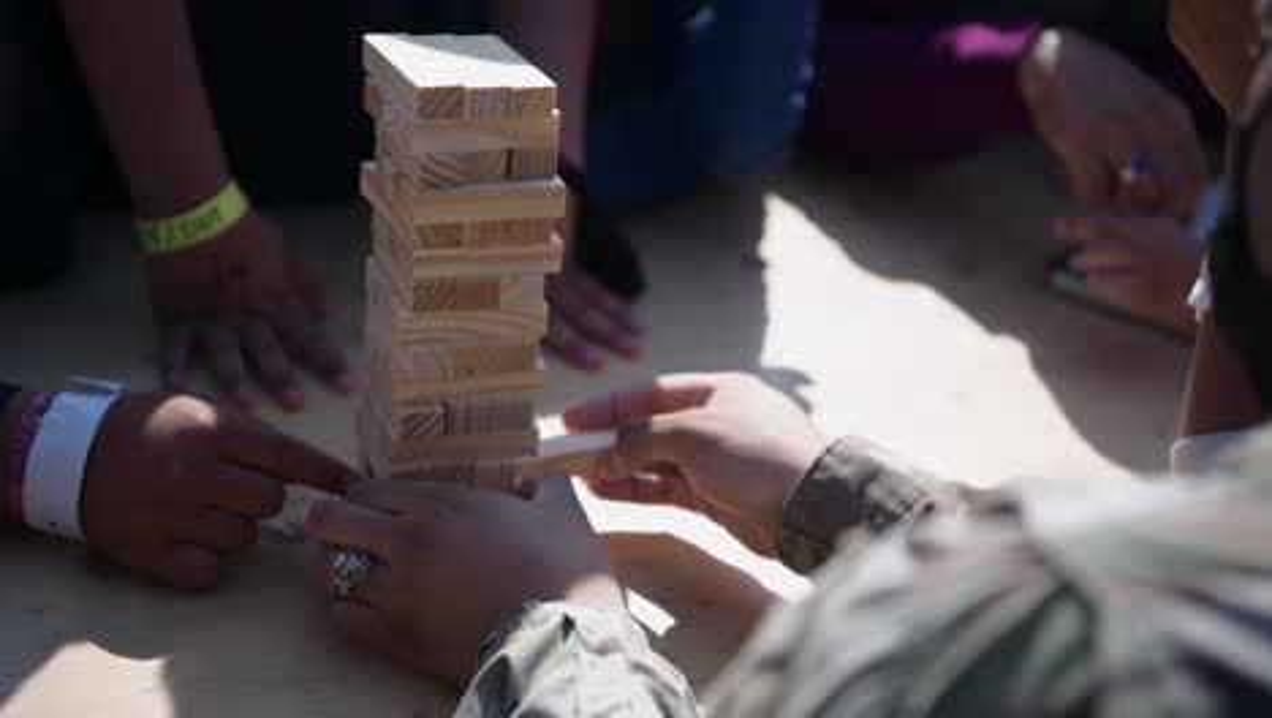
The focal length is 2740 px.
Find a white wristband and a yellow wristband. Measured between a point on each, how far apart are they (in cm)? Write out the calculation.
White wristband: at (63, 458), depth: about 117.3 cm
Yellow wristband: at (194, 224), depth: about 138.1 cm
Offset across the image: about 11.2 cm
Depth offset = 138.1 - 117.3 = 20.8 cm
Distance = sqrt(offset across the image^2 + depth offset^2) = sqrt(11.2^2 + 20.8^2) = 23.6 cm
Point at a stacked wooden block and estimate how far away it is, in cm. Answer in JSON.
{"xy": [457, 254], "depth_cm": 113.2}
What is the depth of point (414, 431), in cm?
116.8
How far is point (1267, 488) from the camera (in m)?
0.717
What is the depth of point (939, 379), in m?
1.478
